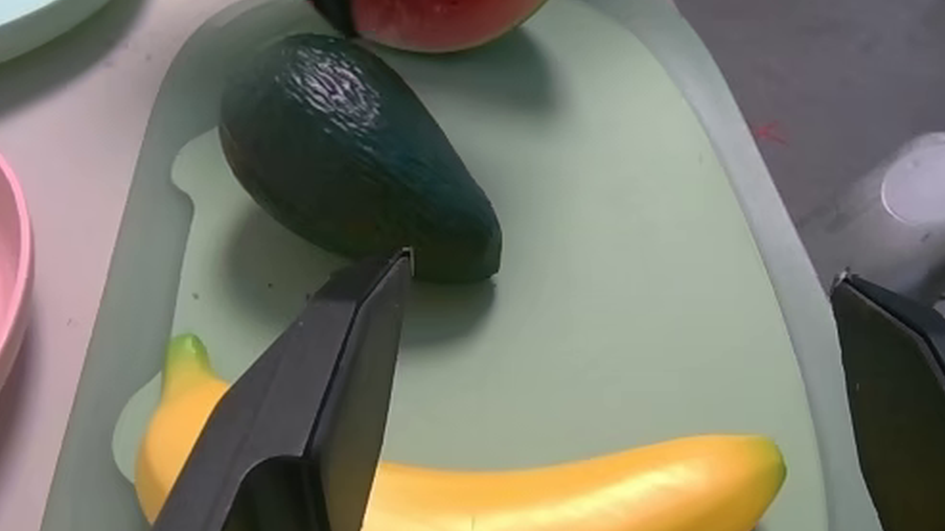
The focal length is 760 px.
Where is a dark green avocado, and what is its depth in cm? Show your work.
Pixel: (326, 138)
Edges: (262, 50), (433, 281)
Span in pixels = sqrt((433 - 262)^2 + (281 - 50)^2) = 287 px
Actual span: about 8.4 cm
Distance from the camera = focal length * actual span / span in pixels = 760 * 8.4 / 287 = 22.2 cm
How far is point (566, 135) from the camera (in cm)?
28.3
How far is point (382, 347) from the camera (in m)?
0.109
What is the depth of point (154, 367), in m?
0.213
